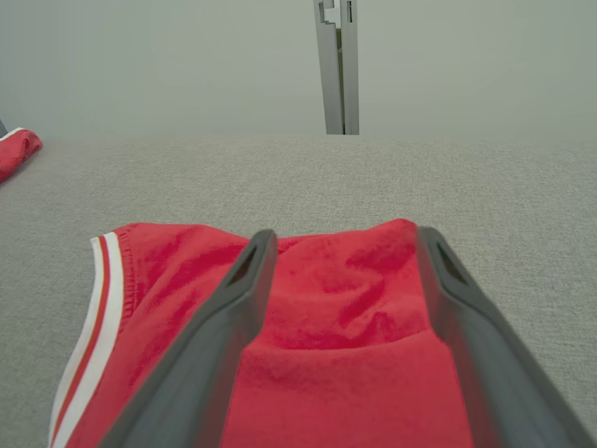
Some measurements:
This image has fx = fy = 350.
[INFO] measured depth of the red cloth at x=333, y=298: 19.2 centimeters
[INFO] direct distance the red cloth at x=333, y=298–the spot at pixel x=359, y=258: 3.3 centimeters
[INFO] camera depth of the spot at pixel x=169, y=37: 75.6 centimeters
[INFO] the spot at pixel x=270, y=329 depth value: 18.1 centimeters
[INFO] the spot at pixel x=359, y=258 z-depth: 21.1 centimeters
